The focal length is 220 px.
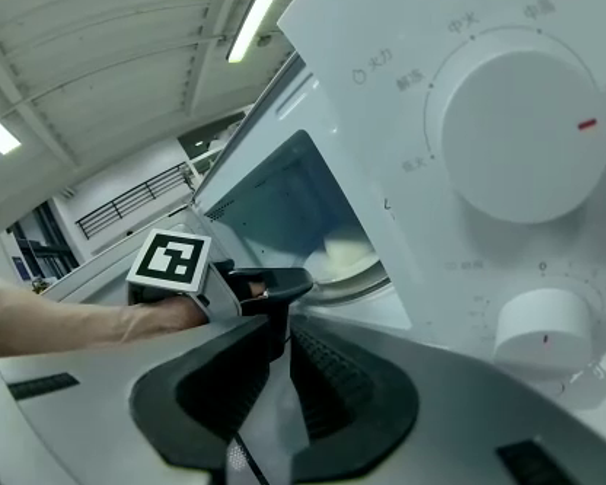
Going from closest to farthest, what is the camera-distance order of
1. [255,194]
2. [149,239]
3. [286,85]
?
[286,85]
[149,239]
[255,194]

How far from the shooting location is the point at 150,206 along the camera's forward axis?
17.836 feet

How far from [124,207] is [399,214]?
7.25 metres

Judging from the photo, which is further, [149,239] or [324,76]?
[149,239]

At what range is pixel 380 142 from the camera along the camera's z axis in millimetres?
69

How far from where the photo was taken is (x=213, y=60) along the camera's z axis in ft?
6.88

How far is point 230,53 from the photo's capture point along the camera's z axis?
1780 millimetres

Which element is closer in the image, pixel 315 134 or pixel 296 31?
pixel 296 31

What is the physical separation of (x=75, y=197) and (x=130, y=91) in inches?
173.97

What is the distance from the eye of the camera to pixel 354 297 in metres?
0.24

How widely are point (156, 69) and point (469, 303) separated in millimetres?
3056

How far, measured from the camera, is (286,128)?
12.8 cm

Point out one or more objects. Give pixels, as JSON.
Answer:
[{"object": "large dial", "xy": [523, 137]}]

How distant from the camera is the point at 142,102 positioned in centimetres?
204.7

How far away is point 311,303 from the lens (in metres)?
0.28

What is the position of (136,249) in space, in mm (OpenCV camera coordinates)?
(-238, 17, 268)

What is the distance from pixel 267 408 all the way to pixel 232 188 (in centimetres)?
25.6

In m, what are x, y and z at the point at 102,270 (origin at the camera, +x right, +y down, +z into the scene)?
(-0.267, 0.047, 0.231)
